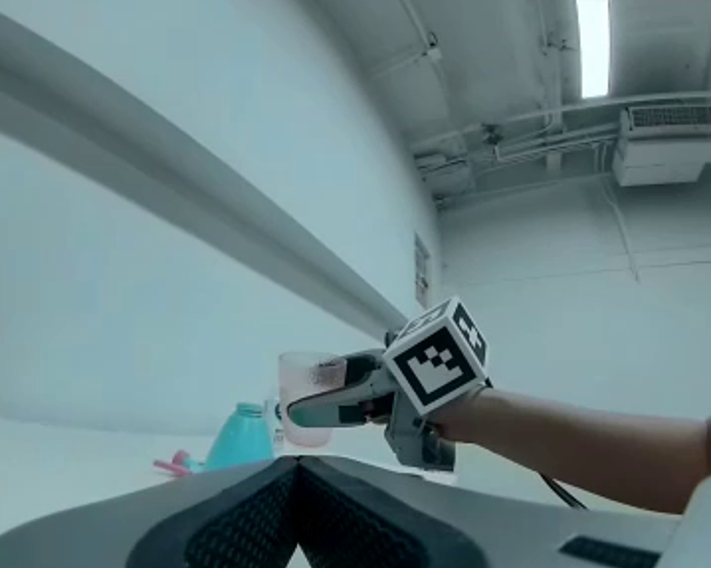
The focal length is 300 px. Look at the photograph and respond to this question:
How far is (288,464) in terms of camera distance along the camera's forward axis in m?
0.094

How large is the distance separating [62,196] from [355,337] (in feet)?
4.638

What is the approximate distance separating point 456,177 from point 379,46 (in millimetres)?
1451

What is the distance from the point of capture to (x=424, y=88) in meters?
2.097

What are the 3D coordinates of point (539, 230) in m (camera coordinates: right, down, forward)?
(1.781, -0.527, 2.775)

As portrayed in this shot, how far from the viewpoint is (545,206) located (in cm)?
282.6

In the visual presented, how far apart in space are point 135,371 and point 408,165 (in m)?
2.509

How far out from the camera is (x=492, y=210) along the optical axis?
10.084 feet

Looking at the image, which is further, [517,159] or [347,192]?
[517,159]

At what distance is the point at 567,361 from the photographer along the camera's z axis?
2260 millimetres

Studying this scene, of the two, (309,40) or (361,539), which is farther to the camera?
(309,40)

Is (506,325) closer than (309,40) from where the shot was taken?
No

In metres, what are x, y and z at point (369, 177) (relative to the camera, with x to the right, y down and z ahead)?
(0.088, -0.601, 1.671)

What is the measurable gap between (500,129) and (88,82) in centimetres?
254.5

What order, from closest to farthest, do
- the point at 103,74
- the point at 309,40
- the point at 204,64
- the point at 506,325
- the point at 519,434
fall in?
1. the point at 519,434
2. the point at 103,74
3. the point at 204,64
4. the point at 309,40
5. the point at 506,325

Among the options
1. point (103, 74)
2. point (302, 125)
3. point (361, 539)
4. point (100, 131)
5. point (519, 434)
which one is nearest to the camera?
point (361, 539)

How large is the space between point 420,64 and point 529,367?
2447 mm

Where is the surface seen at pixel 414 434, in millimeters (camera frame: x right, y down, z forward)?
(58, 135, 255)

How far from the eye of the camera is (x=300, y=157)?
1.085 metres

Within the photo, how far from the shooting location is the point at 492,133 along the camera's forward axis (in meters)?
2.165

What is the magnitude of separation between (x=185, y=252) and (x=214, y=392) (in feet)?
1.414

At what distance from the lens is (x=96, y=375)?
49.5 centimetres

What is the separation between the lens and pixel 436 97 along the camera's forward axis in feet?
7.141
